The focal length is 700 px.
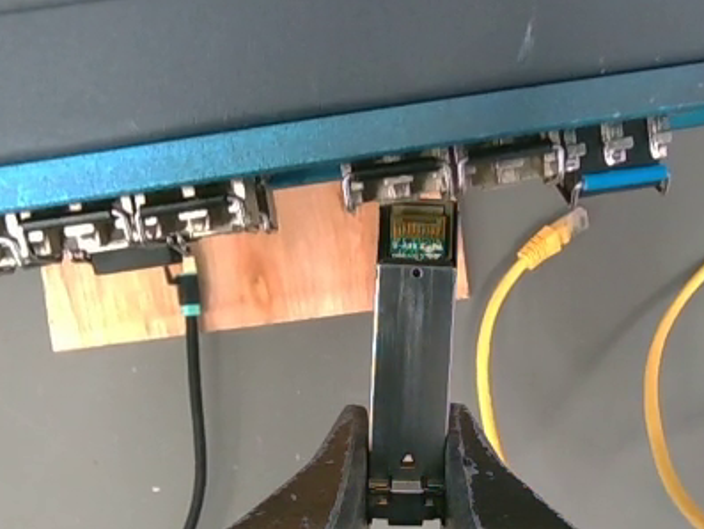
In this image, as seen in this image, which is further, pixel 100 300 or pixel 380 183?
pixel 100 300

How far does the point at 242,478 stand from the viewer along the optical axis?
0.38 meters

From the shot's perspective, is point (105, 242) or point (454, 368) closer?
point (105, 242)

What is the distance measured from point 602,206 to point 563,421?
118mm

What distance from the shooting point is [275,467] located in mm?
378

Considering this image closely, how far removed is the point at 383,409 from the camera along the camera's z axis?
0.12 meters

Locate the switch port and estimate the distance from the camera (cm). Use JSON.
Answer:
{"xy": [398, 183], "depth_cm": 8.9}

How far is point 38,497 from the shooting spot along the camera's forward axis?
1.281 feet

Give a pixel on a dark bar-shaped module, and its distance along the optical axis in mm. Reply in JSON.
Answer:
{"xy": [415, 336], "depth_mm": 122}

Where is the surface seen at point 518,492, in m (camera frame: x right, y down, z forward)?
(0.023, 0.031, 0.091)

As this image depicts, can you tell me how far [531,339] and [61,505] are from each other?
0.27 meters

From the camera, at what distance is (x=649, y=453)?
358mm

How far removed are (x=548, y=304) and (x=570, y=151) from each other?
292 mm

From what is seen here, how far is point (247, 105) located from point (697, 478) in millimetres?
366

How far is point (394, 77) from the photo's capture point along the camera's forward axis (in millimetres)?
79

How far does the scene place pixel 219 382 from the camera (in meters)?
0.38

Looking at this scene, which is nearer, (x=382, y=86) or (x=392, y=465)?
(x=382, y=86)

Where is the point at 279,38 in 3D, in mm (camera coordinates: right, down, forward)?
(-8, -25, 80)

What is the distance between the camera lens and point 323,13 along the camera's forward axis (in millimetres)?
79
